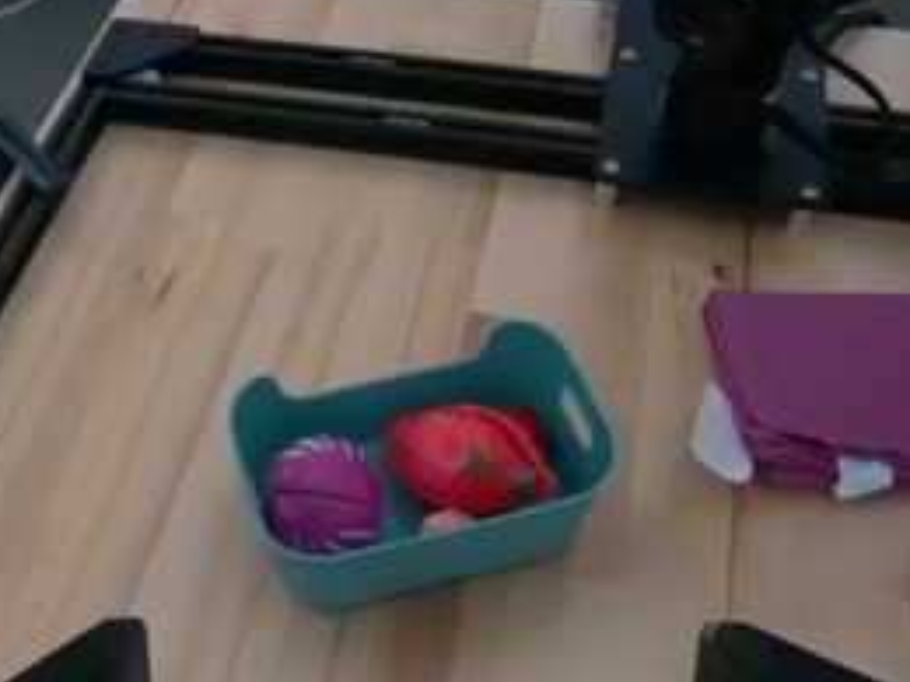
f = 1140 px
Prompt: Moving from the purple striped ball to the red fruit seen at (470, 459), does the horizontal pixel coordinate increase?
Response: Yes.

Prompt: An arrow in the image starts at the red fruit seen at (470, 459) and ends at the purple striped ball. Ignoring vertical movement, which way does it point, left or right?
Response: Left.

